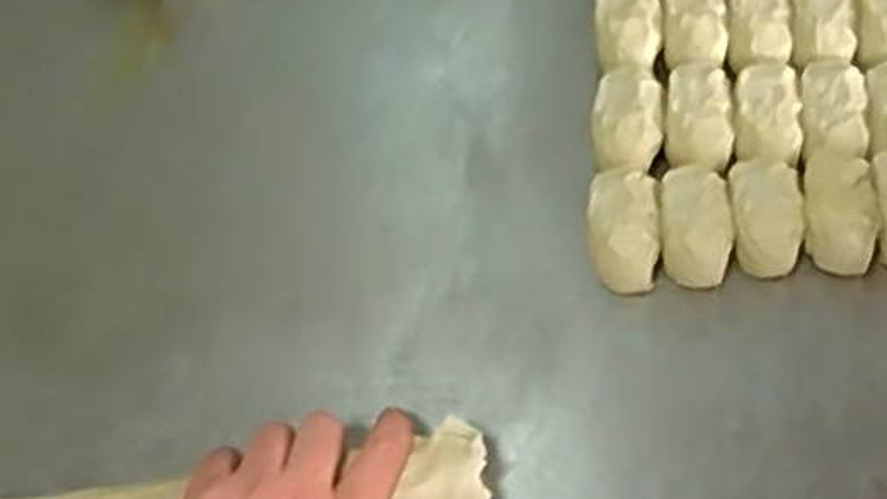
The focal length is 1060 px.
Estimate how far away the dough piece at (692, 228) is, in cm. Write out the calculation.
Opposite edges: (693, 166), (699, 290)
Physical span ≈ 7.3 cm
Span in the image = √((699 - 693)² + (290 - 166)²) = 124 px
Depth = focal length · physical span / span in the image = 1060 · 7.3 / 124 = 62.4 cm
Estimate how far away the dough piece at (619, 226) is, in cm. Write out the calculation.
Opposite edges: (625, 171), (624, 296)
Physical span ≈ 7.3 cm
Span in the image = √((625 - 624)² + (296 - 171)²) = 125 px
Depth = focal length · physical span / span in the image = 1060 · 7.3 / 125 = 61.9 cm
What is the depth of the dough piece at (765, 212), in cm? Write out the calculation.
Opposite edges: (760, 159), (773, 280)
Physical span ≈ 7.2 cm
Span in the image = √((773 - 760)² + (280 - 159)²) = 122 px
Depth = focal length · physical span / span in the image = 1060 · 7.2 / 122 = 62.6 cm
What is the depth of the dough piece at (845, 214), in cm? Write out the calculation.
Opposite edges: (836, 150), (840, 277)
Physical span ≈ 7.5 cm
Span in the image = √((840 - 836)² + (277 - 150)²) = 127 px
Depth = focal length · physical span / span in the image = 1060 · 7.5 / 127 = 62.6 cm
